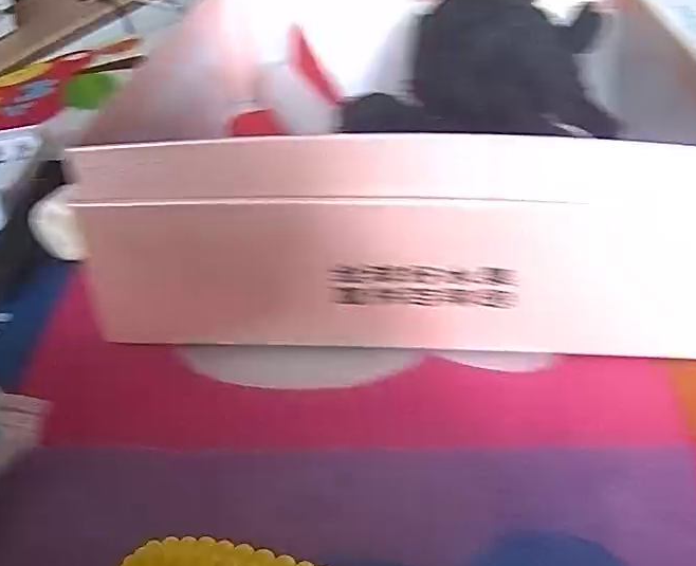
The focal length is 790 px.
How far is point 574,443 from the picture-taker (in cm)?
20.0

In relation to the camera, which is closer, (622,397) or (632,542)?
(632,542)

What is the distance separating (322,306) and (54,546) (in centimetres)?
10.0

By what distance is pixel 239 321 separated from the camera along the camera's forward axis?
234 mm

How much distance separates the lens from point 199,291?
0.757ft

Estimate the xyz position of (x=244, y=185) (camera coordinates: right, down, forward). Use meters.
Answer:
(-0.027, -0.027, 0.211)

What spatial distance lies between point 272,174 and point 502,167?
0.197 ft

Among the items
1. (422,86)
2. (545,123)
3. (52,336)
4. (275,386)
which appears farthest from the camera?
(422,86)

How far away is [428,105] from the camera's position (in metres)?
0.315

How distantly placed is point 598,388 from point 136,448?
13.0 centimetres

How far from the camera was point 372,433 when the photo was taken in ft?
0.679

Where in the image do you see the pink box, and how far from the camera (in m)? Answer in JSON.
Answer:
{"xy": [426, 253], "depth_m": 0.213}

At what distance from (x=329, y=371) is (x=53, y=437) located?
82mm

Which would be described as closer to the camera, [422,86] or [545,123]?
[545,123]

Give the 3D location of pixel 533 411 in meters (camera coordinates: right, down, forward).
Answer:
(0.051, 0.034, 0.210)

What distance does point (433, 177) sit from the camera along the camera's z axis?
0.201 metres

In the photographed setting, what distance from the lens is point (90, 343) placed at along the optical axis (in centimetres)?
24.5

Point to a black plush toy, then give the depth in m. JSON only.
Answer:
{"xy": [500, 68], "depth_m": 0.287}

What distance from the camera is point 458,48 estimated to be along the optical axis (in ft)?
0.980
